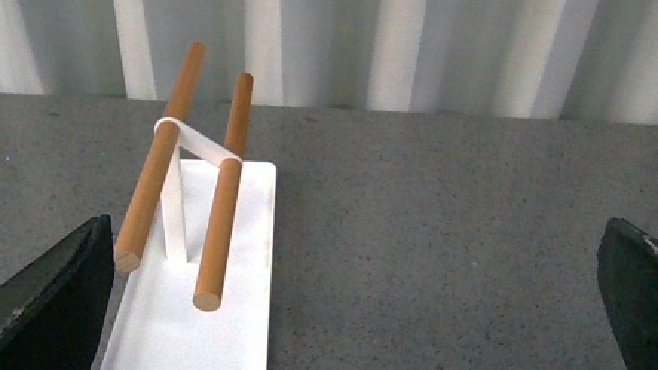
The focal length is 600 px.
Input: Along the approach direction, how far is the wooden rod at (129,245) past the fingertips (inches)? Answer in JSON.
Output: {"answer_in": 5.7}
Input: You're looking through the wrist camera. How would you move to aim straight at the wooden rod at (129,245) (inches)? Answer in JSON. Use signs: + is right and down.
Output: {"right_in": -3.6, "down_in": 5.2}
